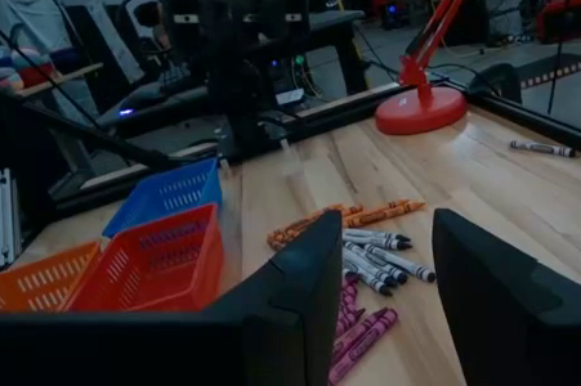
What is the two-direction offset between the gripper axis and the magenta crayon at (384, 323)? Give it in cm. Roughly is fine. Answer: In the end effector's frame, pointing the fingers straight at the magenta crayon at (384, 323) calls for a shift of 1 centimeter right and 16 centimeters down.
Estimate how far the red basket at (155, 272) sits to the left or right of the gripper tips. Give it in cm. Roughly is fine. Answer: To line the gripper up with the red basket at (155, 272), it needs to move 22 centimeters left.
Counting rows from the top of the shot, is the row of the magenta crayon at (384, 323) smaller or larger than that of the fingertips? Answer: The row number is larger for the magenta crayon at (384, 323).
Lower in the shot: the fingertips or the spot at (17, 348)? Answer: In the shot, the spot at (17, 348) appears lower than the fingertips.
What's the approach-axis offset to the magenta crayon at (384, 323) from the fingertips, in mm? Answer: Measured along the approach axis, the fingertips are short of the magenta crayon at (384, 323) by 146 millimeters.
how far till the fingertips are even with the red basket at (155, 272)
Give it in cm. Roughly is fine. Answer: Only counting the approach direction, the red basket at (155, 272) is forward of the fingertip plane by 28 centimeters.
